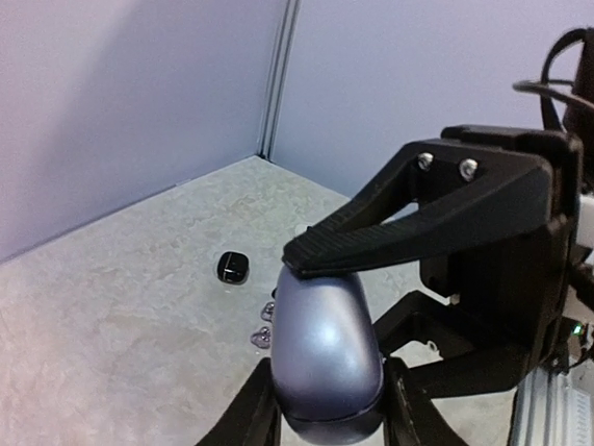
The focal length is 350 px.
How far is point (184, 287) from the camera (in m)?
0.457
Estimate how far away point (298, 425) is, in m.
0.071
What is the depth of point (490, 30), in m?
0.602
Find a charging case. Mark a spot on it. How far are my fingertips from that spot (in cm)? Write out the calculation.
Where the fingertips would meet: pixel (331, 374), depth ≈ 9.3 cm
Charging case: pixel (233, 268), depth ≈ 49.1 cm
Forward = object depth - fingertip depth = 49.1 - 9.3 = 39.8 cm
Right of the fingertips ≈ -14.0 cm
Down from the fingertips ≈ 5.9 cm
Total distance = √(forward² + right² + down²) = √(39.8² + (-14.0)² + 5.9²) = 42.6 cm
